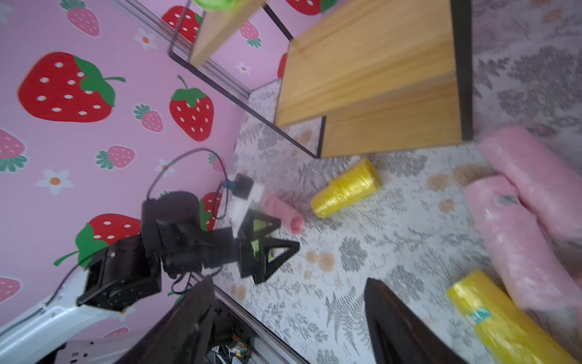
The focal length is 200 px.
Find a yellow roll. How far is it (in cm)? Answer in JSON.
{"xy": [356, 183], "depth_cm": 39.6}
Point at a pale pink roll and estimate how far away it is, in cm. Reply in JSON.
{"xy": [514, 257], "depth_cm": 23.4}
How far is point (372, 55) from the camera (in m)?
0.292
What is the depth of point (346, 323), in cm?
37.8
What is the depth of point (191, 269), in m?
0.309
